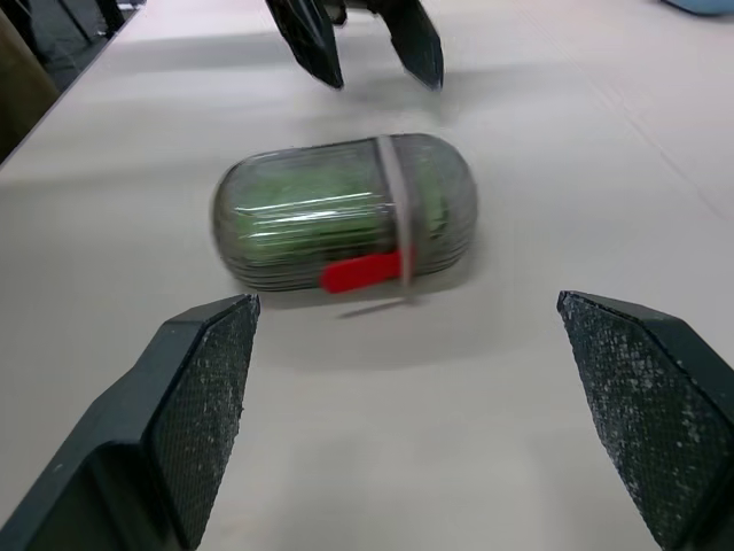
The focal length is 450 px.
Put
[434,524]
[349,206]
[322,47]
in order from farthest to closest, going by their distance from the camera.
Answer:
[322,47] → [349,206] → [434,524]

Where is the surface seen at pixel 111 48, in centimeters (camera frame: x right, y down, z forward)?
(-24.7, -21.8, 42.6)

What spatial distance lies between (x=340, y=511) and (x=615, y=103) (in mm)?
305

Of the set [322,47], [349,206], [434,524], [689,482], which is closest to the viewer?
[689,482]

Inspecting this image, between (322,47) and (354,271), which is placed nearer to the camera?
(354,271)

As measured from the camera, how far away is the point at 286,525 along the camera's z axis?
0.318 feet

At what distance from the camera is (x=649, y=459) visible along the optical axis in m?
0.071

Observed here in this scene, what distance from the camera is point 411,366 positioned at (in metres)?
0.146

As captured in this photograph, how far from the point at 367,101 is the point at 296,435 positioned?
0.245 m

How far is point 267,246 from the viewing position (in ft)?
0.534

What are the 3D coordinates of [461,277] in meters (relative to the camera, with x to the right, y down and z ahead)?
(0.037, 0.001, 0.177)

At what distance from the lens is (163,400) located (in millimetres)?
60

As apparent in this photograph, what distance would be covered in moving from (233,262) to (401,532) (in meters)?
0.108

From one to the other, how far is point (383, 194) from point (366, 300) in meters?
0.040

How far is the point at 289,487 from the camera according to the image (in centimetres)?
10.6

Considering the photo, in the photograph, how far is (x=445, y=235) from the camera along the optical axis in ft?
0.549

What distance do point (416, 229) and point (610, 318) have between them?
8.9 centimetres

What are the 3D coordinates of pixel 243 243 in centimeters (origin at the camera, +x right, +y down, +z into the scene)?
(-4.6, -1.2, 16.5)

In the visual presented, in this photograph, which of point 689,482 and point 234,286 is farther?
point 234,286

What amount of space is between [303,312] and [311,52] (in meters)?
0.152

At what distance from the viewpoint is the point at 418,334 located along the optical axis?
0.514 ft

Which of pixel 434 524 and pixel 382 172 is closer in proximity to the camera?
pixel 434 524

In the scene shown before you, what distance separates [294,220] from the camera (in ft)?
0.536
